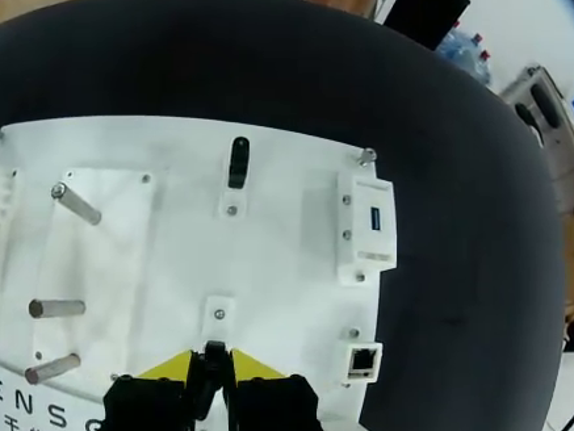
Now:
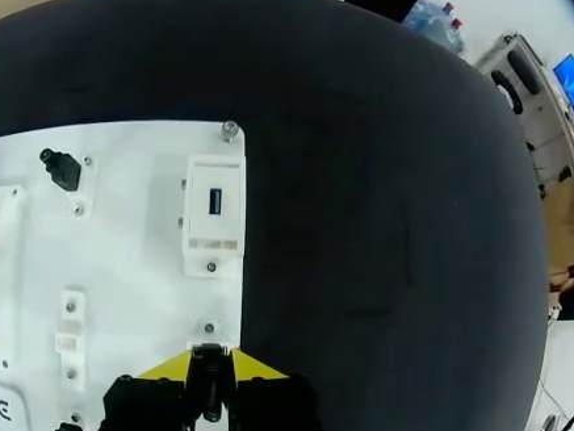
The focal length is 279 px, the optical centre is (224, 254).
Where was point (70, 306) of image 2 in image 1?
[219, 313]
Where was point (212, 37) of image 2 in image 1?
[327, 61]
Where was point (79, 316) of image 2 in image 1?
[228, 323]
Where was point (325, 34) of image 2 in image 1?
[412, 74]
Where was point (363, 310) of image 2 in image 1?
[450, 318]
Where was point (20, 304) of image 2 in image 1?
[143, 307]
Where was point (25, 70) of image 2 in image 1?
[125, 52]
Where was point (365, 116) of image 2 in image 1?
[449, 155]
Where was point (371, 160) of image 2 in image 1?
[455, 195]
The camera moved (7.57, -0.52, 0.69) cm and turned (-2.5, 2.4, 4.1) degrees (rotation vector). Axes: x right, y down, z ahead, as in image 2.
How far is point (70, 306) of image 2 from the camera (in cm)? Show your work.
Match in image 1: (219, 313)
Lens distortion: too large to triangulate
Depth by eye ≈ 13.4 cm
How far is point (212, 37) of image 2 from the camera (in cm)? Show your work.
Match in image 1: (327, 61)
Lens distortion: too large to triangulate
Depth by eye ≈ 16.7 cm
